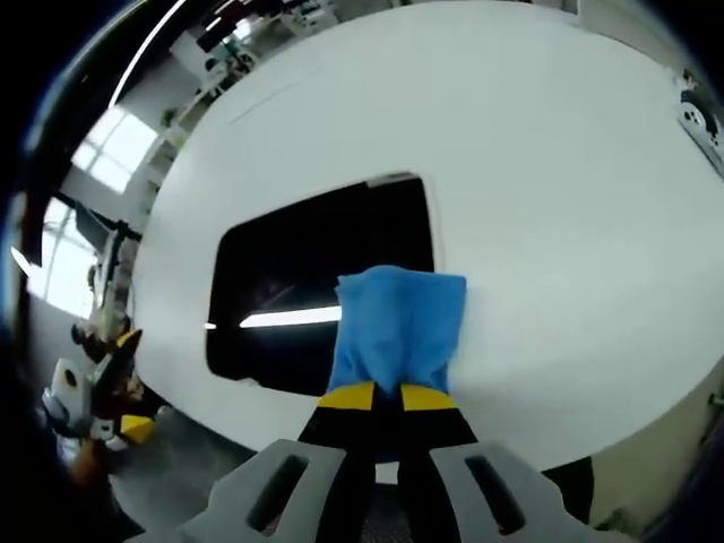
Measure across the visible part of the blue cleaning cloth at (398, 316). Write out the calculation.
Actual span ≈ 5.9 cm
Edge pixels: (392, 390), (402, 269)
Apparent span = sqrt((402 - 392)^2 + (390 - 269)^2) = 121 px
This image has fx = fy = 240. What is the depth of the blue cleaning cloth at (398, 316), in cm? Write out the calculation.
Depth = focal length * actual span / apparent span = 240 * 5.9 / 121 = 11.7 cm
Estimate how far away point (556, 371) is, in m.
0.103
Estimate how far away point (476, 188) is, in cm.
15.2
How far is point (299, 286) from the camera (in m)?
0.174
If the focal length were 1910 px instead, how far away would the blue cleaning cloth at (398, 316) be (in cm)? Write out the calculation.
Depth = focal length * actual span / apparent span = 1910 * 5.9 / 121 = 93.1 cm
